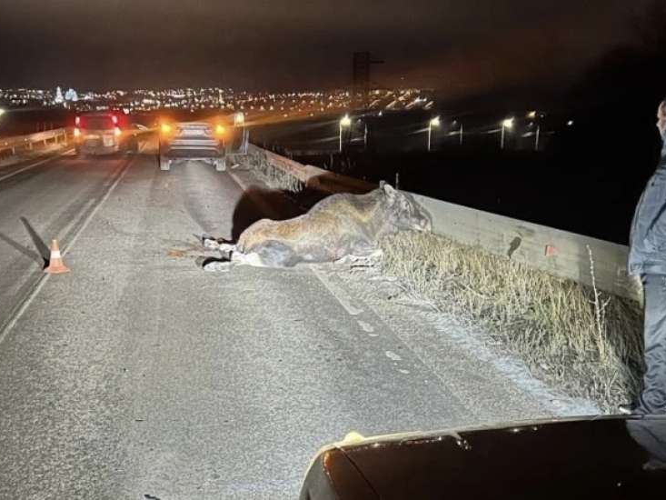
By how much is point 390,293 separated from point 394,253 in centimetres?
162

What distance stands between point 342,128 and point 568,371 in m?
51.9

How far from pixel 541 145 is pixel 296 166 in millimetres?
34146

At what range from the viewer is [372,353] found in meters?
6.02

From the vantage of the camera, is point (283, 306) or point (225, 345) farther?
point (283, 306)

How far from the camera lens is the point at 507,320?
6.78m

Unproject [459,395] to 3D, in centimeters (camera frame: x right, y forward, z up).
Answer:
(92, 508, -106)

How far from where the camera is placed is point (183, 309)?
7327 mm

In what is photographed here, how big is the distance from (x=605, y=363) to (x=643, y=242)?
1.49 metres

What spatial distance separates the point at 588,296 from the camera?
6.95 m

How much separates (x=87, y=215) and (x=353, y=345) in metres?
9.10

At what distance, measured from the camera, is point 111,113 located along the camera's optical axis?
1248 inches

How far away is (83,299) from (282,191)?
10.8 m

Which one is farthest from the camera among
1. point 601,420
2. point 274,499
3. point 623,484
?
point 274,499

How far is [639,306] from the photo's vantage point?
641 centimetres

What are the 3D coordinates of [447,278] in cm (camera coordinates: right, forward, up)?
(136, 832, -34)

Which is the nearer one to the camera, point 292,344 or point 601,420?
point 601,420

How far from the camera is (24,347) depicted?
19.9 ft

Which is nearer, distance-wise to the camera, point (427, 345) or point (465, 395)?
point (465, 395)

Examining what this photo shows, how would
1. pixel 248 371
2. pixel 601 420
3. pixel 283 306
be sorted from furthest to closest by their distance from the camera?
pixel 283 306
pixel 248 371
pixel 601 420

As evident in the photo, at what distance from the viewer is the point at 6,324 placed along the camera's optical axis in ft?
22.0

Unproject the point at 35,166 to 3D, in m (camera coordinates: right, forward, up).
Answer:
(-10.99, 25.45, 3.08)

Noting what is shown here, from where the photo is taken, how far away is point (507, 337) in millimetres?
6351
